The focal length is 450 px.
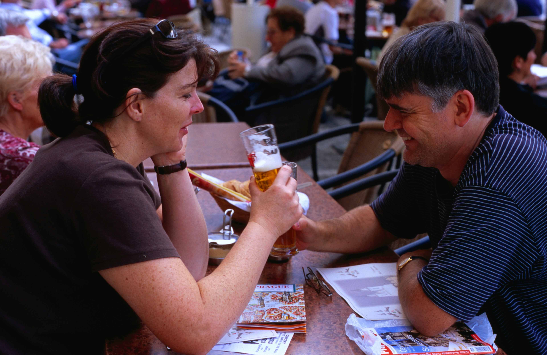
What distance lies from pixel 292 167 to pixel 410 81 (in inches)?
15.8

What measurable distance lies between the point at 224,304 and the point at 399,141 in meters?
1.56

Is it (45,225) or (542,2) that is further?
(542,2)

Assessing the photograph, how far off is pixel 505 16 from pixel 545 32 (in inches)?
25.9

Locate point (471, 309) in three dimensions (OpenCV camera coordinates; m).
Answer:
(0.47, 0.31, 1.05)

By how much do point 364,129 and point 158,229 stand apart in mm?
1762

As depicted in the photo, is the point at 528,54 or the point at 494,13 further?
the point at 494,13

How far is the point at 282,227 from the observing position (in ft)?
3.70

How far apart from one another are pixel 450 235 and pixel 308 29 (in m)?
5.66

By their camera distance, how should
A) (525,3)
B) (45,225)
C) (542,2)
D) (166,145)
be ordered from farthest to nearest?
(542,2)
(525,3)
(166,145)
(45,225)

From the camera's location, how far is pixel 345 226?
1.45 m

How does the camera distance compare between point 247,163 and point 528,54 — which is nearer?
point 247,163

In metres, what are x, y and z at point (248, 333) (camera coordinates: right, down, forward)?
(-0.06, 0.36, 1.04)

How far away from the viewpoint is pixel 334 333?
1.04 metres

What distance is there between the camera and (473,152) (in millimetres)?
1151

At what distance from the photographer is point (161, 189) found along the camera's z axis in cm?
133

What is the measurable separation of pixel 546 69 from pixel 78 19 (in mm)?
8534

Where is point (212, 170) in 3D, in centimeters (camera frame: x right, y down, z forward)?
(-28, -3, 208)

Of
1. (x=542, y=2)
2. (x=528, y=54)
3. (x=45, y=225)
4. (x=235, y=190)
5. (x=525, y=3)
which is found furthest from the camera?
(x=542, y=2)

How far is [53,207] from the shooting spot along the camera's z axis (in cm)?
94

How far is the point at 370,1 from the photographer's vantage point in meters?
10.4

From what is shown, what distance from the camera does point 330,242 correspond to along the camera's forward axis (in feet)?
4.61

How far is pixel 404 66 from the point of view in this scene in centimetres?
114
